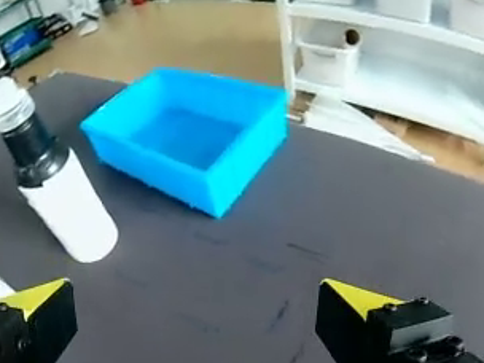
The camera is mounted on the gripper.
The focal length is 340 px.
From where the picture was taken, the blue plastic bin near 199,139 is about 470 mm away.
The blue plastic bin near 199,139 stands 73 mm high.
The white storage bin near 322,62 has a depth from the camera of 1486 mm.
